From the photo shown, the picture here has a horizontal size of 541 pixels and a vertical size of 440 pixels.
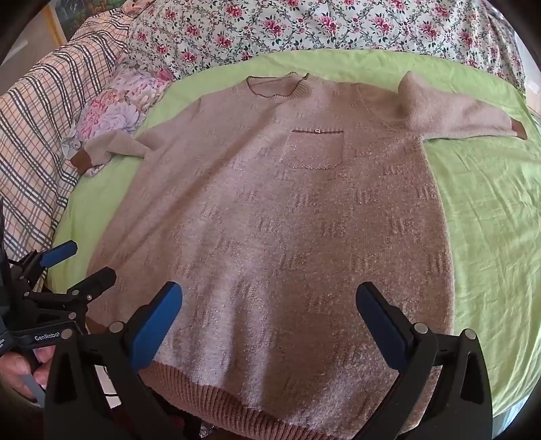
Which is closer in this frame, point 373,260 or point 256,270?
point 373,260

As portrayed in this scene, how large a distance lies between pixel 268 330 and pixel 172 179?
0.25m

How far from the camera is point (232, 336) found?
146 mm

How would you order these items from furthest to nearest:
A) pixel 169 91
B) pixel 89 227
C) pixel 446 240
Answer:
pixel 169 91, pixel 89 227, pixel 446 240

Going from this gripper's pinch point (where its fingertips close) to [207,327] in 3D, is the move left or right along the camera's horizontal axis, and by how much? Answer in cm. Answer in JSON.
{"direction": "left", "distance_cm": 4.9}

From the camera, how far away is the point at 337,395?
9.8 centimetres

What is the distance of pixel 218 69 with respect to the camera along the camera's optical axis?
478 millimetres

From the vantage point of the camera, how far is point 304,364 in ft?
0.39

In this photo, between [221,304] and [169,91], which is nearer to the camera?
[221,304]

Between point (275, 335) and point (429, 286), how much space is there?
0.12 m

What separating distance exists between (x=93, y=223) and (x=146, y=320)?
0.39 meters

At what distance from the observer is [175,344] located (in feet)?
0.46

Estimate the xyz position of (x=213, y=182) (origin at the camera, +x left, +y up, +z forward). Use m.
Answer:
(0.064, 0.049, 0.238)

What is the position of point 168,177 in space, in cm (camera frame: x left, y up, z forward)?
(15.7, 7.3, 29.8)

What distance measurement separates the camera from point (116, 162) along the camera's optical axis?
0.43 meters

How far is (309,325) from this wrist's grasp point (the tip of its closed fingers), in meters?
0.05

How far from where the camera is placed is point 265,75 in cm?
40.7

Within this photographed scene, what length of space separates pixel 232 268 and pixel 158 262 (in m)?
0.09

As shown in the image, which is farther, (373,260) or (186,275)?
(186,275)

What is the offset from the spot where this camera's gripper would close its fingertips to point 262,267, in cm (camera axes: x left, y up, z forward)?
(0.7, -0.1, 5.1)

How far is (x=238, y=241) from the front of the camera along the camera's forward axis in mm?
191

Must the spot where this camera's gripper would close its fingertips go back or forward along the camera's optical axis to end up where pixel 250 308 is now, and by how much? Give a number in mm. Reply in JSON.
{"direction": "forward", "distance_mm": 28}

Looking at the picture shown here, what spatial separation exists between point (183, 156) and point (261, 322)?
293 mm

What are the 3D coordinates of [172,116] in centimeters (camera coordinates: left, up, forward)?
(24.8, 27.8, 45.0)

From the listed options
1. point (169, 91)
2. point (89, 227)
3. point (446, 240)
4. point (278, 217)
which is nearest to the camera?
point (446, 240)

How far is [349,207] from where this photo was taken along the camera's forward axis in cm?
18.5

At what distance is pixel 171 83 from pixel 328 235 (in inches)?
28.65
